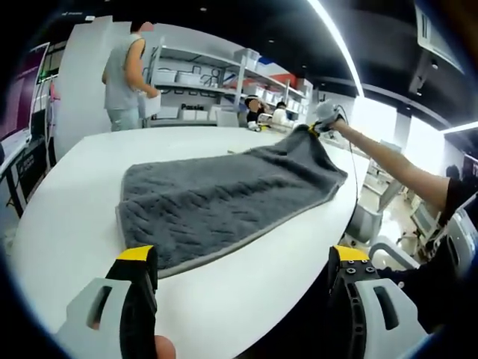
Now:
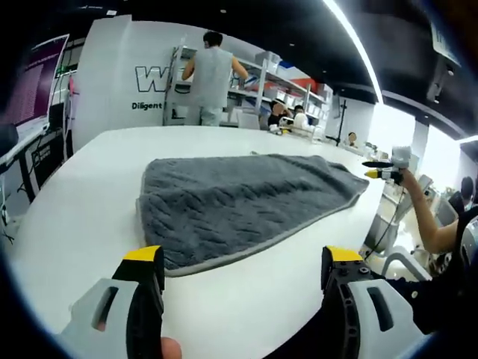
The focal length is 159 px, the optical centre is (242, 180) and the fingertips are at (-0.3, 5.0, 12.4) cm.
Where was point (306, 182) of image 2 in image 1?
[282, 179]
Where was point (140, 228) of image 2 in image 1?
[120, 235]
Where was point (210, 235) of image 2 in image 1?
[186, 238]
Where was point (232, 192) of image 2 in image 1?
[206, 194]
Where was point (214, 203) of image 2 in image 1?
[189, 206]
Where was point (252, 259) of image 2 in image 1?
[227, 259]
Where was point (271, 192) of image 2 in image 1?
[245, 191]
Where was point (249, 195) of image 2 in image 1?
[223, 196]
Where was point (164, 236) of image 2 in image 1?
[143, 241]
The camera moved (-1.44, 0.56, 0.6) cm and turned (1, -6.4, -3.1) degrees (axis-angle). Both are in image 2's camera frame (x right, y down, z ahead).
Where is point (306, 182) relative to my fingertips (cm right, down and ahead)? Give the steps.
In image 1: (282, 179)
Lens distortion: small
Without the rotation = (282, 179) rotated by (-1, 6.4, 3.1) degrees = (301, 185)
Shift in x = 301 − 306 = -5 px, too small to triangulate
Depth ≈ 33.6 cm
Right of the camera ≈ 14.5 cm
Down from the camera ≈ 0.6 cm
From the fingertips = (right, down, depth) − fingertips = (14.5, 0.6, 33.6) − (-0.3, 5.0, 12.4) = (14.8, -4.4, 21.2) cm
Between the fingers? no
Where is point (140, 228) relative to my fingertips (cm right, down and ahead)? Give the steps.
In image 1: (120, 235)
Lens distortion: too large to triangulate
Depth ≈ 14.9 cm
Right of the camera ≈ -11.7 cm
Down from the camera ≈ 5.6 cm
From the fingertips = (right, down, depth) − fingertips = (-11.7, 5.6, 14.9) − (-0.3, 5.0, 12.4) = (-11.4, 0.6, 2.5) cm
Between the fingers? no
